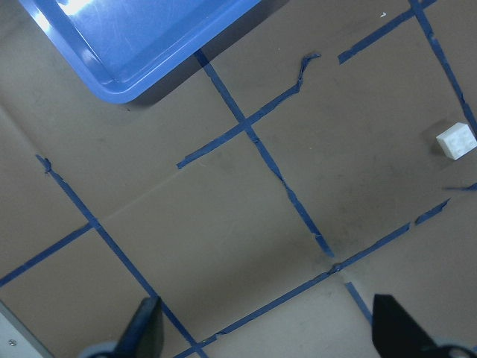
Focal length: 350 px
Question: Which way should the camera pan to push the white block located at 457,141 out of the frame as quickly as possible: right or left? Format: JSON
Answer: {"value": "left"}

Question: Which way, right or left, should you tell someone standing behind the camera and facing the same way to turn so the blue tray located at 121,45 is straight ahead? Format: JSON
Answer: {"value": "left"}

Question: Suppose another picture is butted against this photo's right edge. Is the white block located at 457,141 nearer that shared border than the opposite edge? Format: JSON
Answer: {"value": "yes"}

